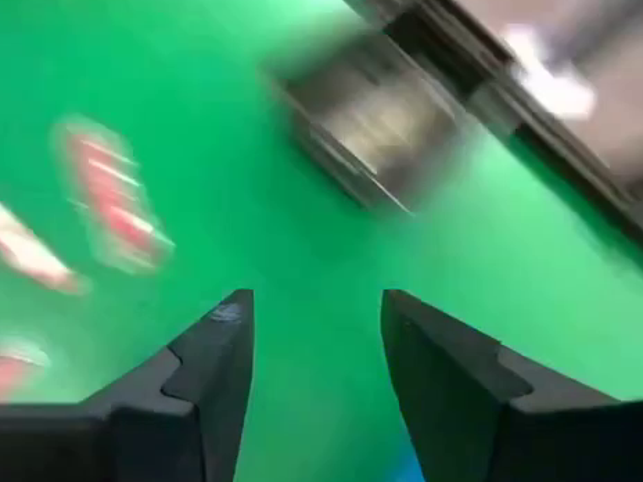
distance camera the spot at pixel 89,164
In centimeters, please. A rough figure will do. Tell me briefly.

About 27 cm.

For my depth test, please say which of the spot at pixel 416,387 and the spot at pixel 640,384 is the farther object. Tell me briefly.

Probably the spot at pixel 640,384.

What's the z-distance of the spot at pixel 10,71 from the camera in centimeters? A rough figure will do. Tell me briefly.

Maybe 27 cm.

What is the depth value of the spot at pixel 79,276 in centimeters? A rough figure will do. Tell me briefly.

Estimated at 25 cm.

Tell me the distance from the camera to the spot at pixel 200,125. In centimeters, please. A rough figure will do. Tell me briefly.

It's about 30 cm away.

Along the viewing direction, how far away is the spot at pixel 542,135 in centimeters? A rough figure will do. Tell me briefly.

I'd estimate 36 cm.

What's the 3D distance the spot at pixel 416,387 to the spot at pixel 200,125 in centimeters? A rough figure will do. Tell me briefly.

Roughly 25 cm in a straight line.

